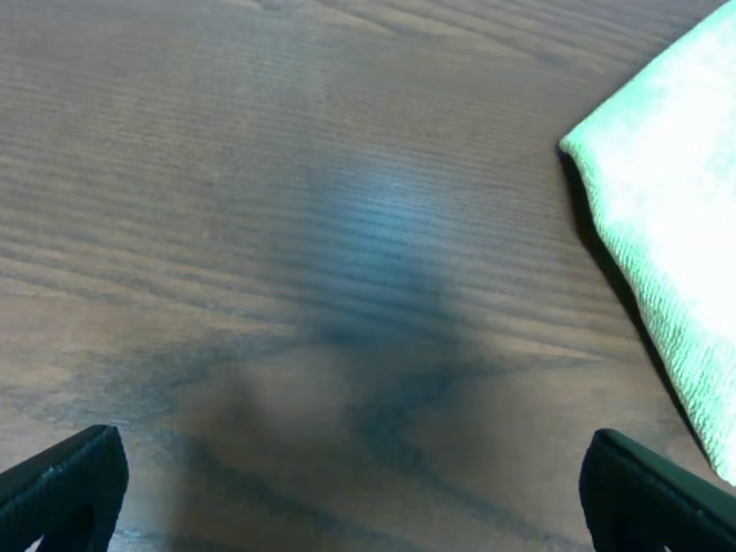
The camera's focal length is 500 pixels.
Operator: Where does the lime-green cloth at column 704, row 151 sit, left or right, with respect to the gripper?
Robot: Right
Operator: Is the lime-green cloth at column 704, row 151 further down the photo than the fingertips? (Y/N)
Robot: N
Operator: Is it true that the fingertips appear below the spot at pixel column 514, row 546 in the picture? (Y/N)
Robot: N
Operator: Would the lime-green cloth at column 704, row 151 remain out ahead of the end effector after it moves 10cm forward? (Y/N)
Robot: Y
